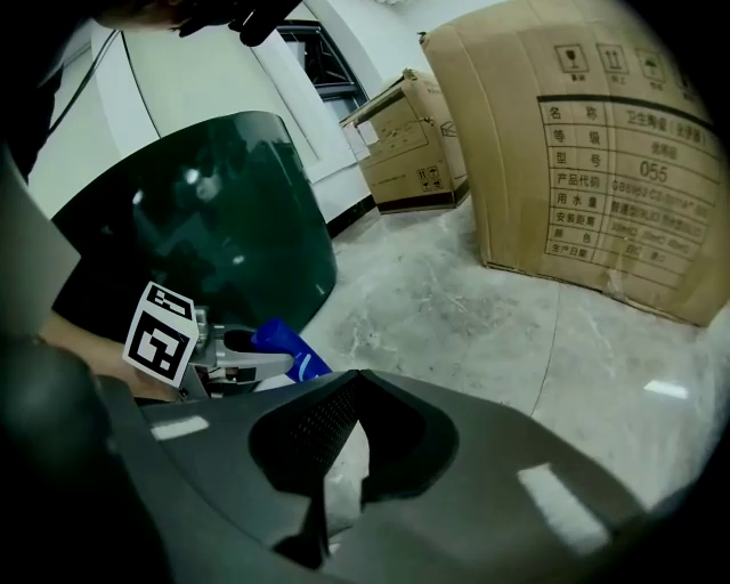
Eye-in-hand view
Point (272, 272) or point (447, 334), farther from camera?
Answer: point (272, 272)
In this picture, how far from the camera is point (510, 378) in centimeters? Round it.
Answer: 18 cm
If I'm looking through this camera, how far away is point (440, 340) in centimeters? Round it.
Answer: 27 cm
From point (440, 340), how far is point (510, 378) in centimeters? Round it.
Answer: 12 cm
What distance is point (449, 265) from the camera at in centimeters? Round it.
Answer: 39 cm
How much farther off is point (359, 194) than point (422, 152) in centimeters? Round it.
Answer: 51 cm
